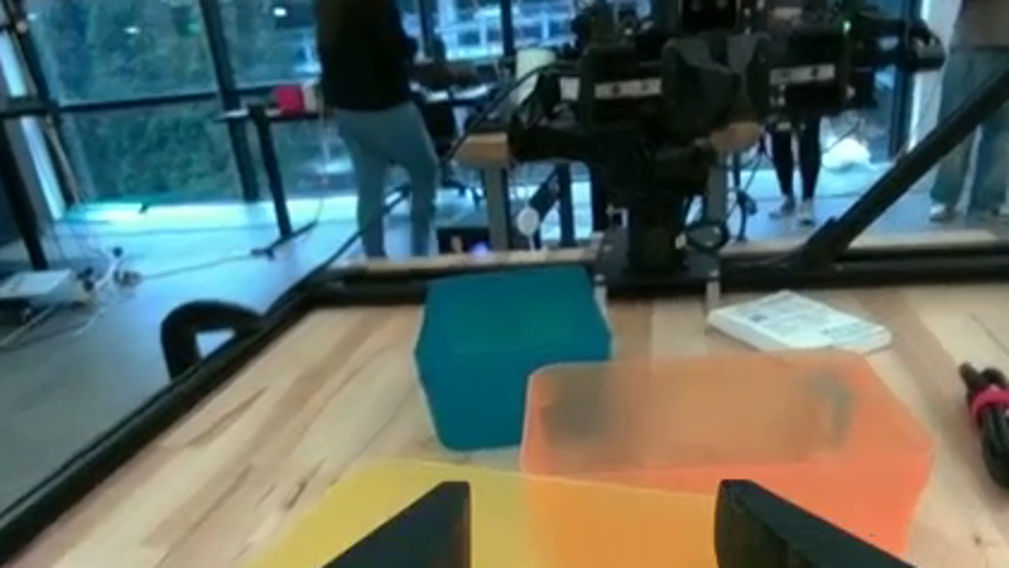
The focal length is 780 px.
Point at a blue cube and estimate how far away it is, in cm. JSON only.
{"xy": [511, 317], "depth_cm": 65.1}
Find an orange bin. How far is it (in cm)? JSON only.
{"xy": [782, 420], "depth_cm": 44.2}
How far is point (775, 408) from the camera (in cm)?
44.0
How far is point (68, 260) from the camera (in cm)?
407.0
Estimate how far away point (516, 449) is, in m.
0.511
